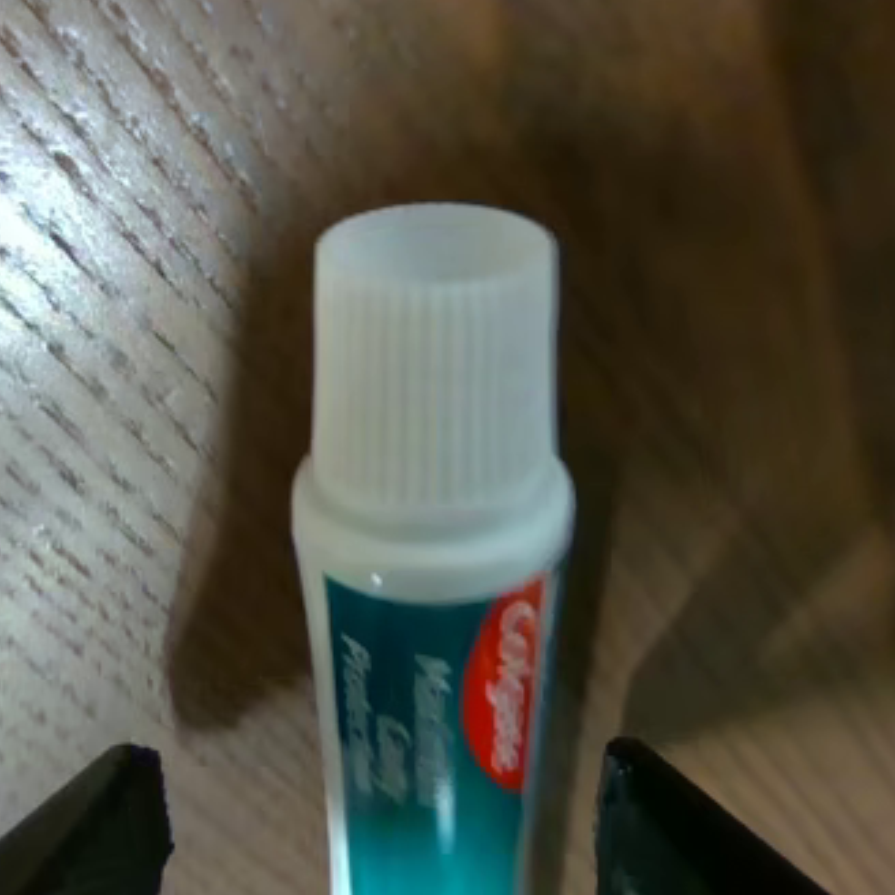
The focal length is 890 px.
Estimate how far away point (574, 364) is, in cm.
7.7
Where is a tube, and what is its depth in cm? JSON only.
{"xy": [432, 481], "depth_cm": 6.0}
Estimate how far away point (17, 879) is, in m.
0.066
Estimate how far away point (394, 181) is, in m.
0.070
